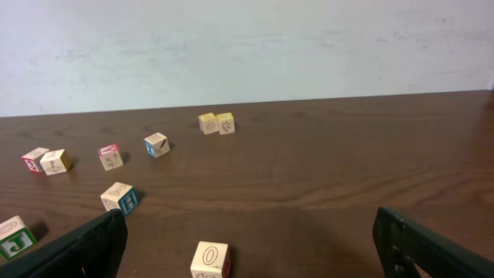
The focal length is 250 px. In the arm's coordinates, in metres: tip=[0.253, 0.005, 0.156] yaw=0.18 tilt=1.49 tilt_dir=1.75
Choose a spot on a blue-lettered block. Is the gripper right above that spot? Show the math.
Blue-lettered block: at (119, 197)
Going straight down, the gripper lands: below the picture
Offset right in the picture ≈ -0.171 m
Offset up in the picture ≈ 0.171 m
Picture right, in the arm's axes = (cos(yaw), sin(yaw)) = (cos(0.18), sin(0.18)) = (0.984, 0.179)
Picture up, in the arm's axes = (-sin(yaw), cos(yaw)) = (-0.179, 0.984)
Move = offset right * picture right + offset up * picture up = -0.171 * (0.984, 0.179) + 0.171 * (-0.179, 0.984) = (-0.199, 0.138) m
Goal = tip + move = (0.253, 0.005) + (-0.199, 0.138) = (0.054, 0.143) m
Length of the move = sqrt((-0.199)^2 + 0.138^2) = 0.242 m
Lined up (within 0.02 m)? 0.242 >= 0.02, so no
